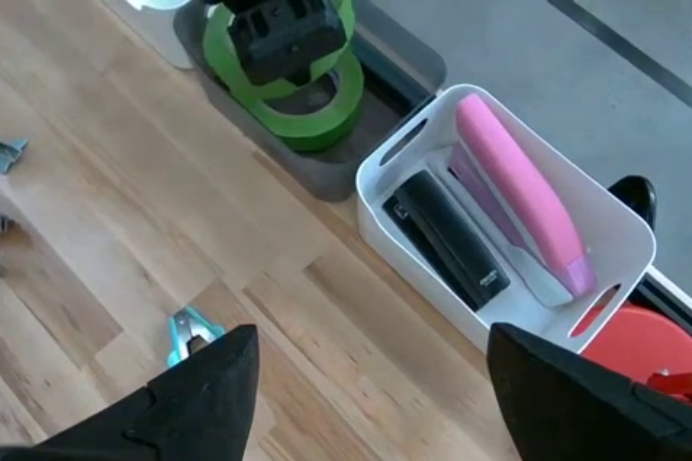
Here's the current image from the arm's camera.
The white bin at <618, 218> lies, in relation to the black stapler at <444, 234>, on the right side of it in the image.
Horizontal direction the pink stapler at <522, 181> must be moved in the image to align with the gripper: left.
